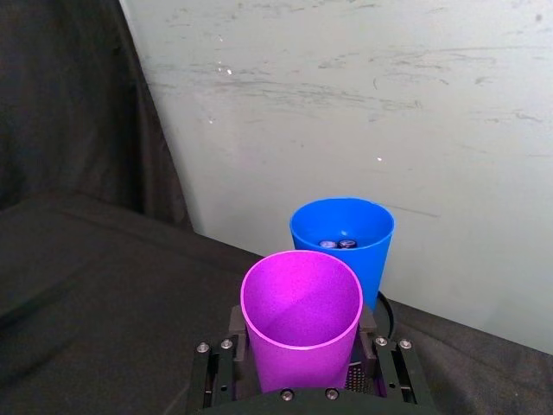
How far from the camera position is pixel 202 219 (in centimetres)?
100.7

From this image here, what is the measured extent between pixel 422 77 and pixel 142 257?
47.6 cm

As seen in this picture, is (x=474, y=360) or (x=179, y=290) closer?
(x=474, y=360)

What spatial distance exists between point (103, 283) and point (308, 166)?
0.417 metres

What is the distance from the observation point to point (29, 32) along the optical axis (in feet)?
1.994

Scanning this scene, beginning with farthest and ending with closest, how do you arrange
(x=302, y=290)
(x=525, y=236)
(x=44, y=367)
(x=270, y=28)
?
1. (x=270, y=28)
2. (x=525, y=236)
3. (x=44, y=367)
4. (x=302, y=290)

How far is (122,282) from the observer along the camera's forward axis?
44.9 centimetres

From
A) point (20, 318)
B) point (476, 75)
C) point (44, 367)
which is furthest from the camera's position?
point (476, 75)

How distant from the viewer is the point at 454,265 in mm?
602

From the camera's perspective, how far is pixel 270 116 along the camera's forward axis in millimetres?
676

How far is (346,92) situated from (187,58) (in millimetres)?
376

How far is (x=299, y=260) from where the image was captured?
150mm

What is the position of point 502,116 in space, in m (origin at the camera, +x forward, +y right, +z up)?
(0.447, 0.301, 0.122)

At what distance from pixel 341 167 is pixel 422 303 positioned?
12.83 inches

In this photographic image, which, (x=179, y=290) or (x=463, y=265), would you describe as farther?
(x=463, y=265)

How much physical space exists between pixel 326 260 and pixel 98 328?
1.139 ft

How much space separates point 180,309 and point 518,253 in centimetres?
50.8

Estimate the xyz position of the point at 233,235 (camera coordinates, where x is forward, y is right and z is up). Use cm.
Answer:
(95.8, -11.7, -7.8)

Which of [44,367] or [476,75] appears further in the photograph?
[476,75]

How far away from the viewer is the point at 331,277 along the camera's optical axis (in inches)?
5.84

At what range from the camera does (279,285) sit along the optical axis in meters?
0.155

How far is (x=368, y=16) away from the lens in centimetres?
48.3

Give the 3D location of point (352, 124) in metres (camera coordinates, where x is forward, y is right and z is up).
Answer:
(0.582, 0.131, 0.142)
